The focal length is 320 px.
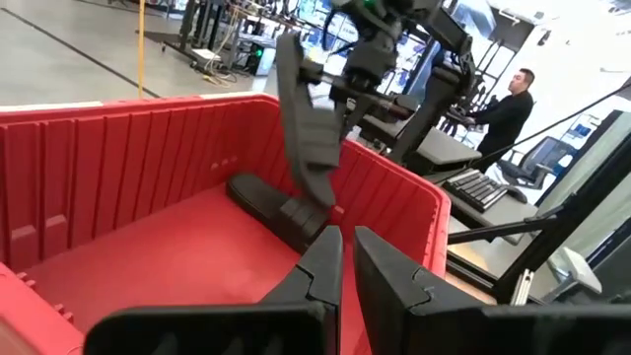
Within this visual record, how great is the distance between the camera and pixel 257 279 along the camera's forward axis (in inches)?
19.03

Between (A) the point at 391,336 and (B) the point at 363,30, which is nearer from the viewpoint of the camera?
(A) the point at 391,336

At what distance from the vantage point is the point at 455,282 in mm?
758

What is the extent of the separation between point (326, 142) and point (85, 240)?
0.341 m

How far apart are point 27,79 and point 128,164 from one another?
9.307 ft

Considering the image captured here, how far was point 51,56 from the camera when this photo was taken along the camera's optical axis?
280.9 centimetres

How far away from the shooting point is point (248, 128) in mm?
633

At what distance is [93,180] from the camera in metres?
0.374

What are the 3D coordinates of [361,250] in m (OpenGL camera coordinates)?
(0.012, -0.020, -0.092)

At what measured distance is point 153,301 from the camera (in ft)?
1.297

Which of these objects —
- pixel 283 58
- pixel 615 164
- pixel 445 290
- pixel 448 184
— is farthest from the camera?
pixel 448 184

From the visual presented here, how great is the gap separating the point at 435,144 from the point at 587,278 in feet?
2.697

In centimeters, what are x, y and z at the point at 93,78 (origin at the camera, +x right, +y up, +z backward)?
(-199.4, 91.0, -280.3)

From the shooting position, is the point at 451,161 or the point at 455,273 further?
the point at 451,161

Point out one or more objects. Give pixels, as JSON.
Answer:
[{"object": "person", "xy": [505, 104]}]

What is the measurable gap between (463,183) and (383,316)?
1.208 meters

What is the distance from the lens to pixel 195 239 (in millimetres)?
498

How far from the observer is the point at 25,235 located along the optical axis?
13.17 inches
